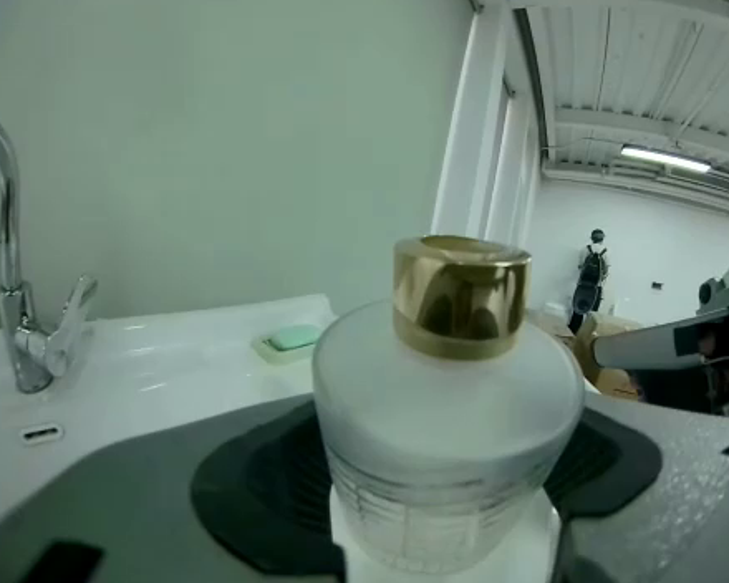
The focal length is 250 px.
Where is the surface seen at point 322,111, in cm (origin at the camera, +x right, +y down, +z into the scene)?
(-13.7, -48.0, 59.7)

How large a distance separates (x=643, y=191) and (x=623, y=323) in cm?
331.7

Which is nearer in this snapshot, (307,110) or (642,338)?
(642,338)

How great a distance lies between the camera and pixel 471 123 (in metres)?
1.099

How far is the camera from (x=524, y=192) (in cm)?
249.7

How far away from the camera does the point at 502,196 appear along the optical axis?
1.947 metres

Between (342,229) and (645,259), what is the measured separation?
4838 millimetres

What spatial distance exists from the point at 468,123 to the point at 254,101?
1.146 meters

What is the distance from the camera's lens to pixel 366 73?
645mm

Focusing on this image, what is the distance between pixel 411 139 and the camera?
92.0 cm

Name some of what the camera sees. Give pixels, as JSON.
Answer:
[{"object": "ribbed white ceiling", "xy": [691, 28]}]

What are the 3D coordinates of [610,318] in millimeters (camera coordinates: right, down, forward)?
(2044, 290, 1478)

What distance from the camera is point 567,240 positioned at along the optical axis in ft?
10.629

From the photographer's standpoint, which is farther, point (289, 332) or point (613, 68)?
point (613, 68)

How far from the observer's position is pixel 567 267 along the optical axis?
10.785 feet

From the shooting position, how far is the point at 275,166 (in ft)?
1.861

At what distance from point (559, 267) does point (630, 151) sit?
218.1 cm

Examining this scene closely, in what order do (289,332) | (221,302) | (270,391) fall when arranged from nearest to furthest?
(270,391) → (289,332) → (221,302)
